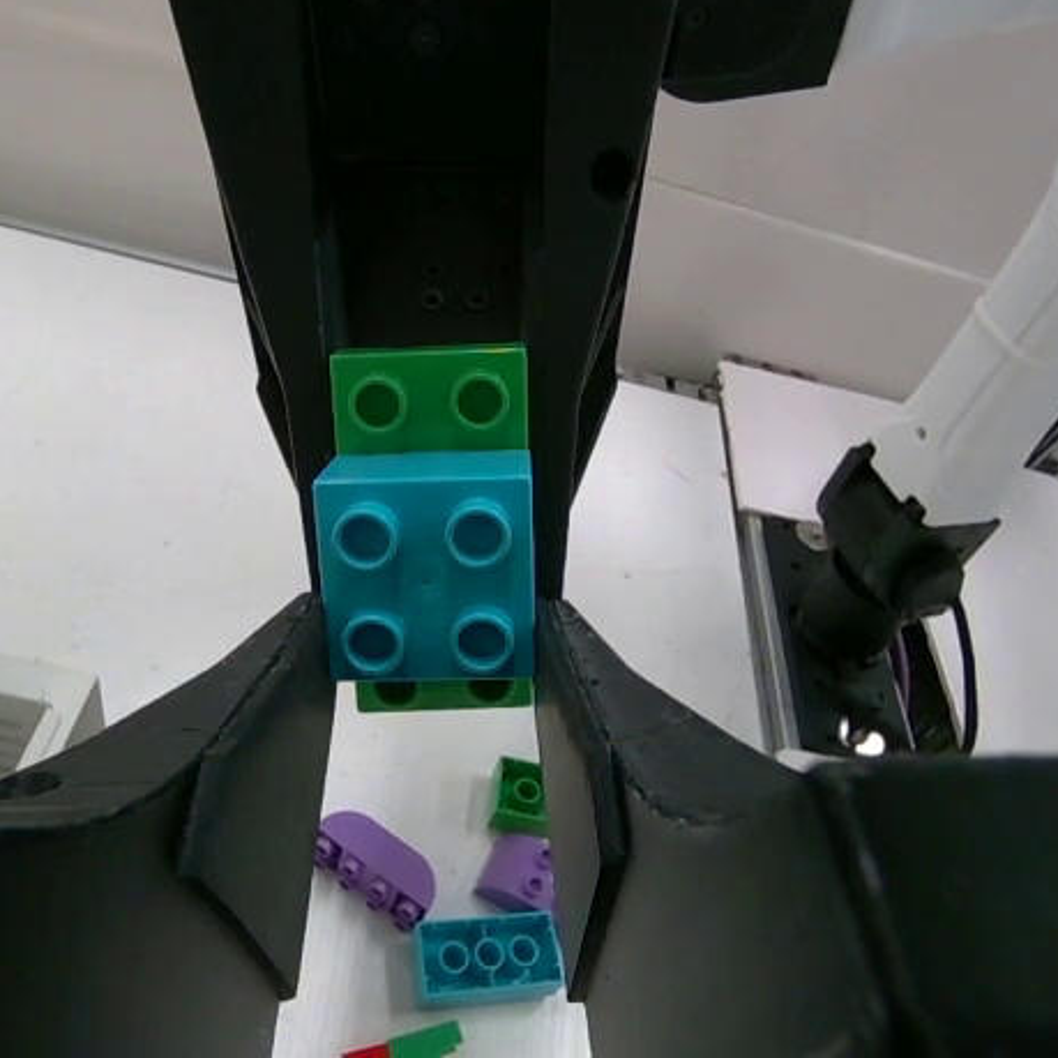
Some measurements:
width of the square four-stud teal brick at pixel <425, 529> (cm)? Roughly 3.1 cm.
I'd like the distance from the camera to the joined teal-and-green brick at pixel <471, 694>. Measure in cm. The depth is 14.8 cm.
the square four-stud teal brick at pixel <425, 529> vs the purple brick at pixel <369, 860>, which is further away The purple brick is further.
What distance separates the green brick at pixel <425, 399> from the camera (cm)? Close to 14.6 cm.
